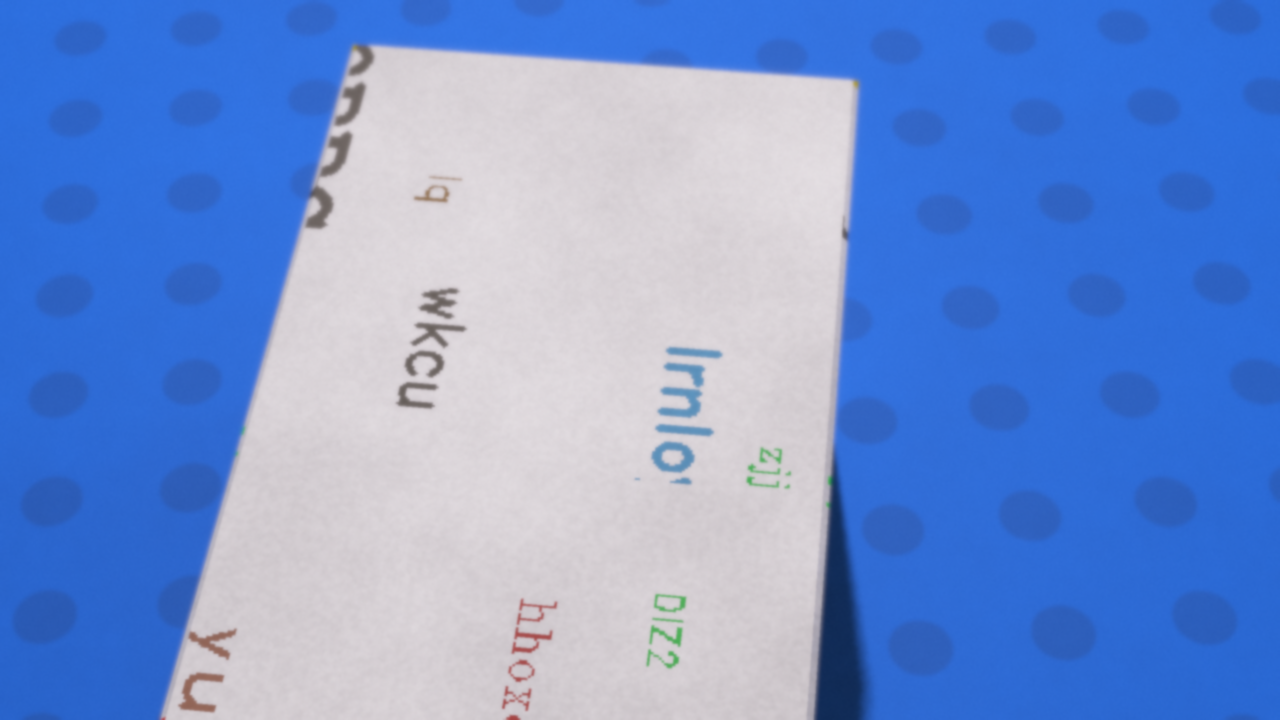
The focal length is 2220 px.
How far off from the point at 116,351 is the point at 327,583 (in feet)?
0.415

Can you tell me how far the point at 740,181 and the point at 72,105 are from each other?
160 millimetres

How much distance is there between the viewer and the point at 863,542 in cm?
33.2

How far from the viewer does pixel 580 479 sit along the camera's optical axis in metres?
0.253

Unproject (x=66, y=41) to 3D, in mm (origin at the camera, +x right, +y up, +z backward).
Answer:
(-105, 58, -405)

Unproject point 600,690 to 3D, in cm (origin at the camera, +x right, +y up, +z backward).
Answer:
(-0.4, -3.5, -23.5)

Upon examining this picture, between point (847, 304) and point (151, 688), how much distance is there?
12.6cm

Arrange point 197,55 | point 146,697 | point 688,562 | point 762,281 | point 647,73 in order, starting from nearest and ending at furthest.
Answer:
point 688,562
point 762,281
point 647,73
point 146,697
point 197,55

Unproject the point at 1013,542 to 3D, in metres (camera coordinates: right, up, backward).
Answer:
(0.056, -0.027, -0.332)

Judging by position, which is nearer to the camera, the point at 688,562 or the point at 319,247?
the point at 688,562

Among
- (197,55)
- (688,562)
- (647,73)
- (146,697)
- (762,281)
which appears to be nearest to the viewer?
(688,562)

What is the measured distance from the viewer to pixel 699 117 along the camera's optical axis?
290 mm

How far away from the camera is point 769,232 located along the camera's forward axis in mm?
277

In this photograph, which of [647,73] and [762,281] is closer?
[762,281]

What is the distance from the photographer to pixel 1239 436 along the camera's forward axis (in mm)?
345

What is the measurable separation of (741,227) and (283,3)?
16.2 centimetres

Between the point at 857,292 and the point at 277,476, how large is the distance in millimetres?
137

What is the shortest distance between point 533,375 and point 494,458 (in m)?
0.013

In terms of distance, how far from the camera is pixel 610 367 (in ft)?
0.864

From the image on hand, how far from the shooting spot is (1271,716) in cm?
31.3

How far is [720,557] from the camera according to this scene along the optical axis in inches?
9.68

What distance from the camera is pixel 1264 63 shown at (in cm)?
39.9
